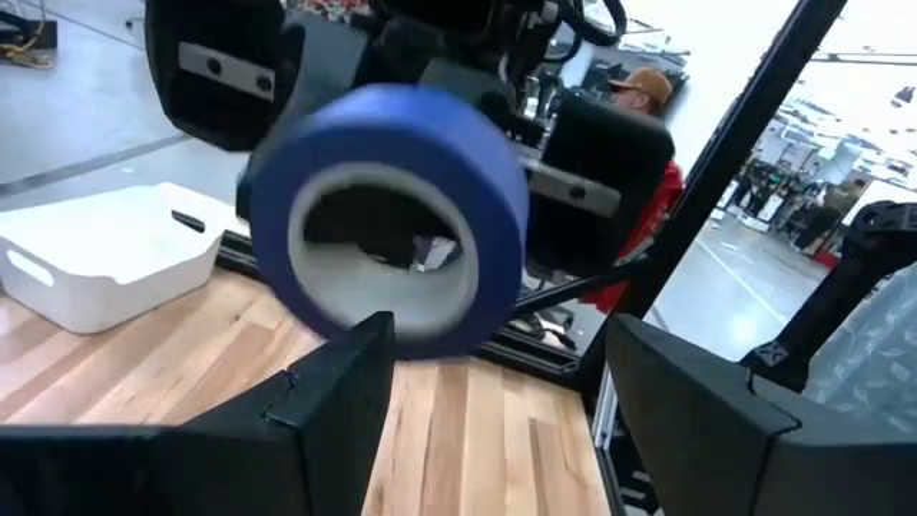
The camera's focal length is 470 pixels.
Q1. How far away along the pointing direction is the blue tape roll from the gripper fingertips in centimeters? A rough figure will do. Digits only.
A1. 1

Q2. What planar move lines the claw up with the blue tape roll, no forward motion in centimeters? A rough figure will do. Digits only. Positive means left and down.
A2. (1, -4)

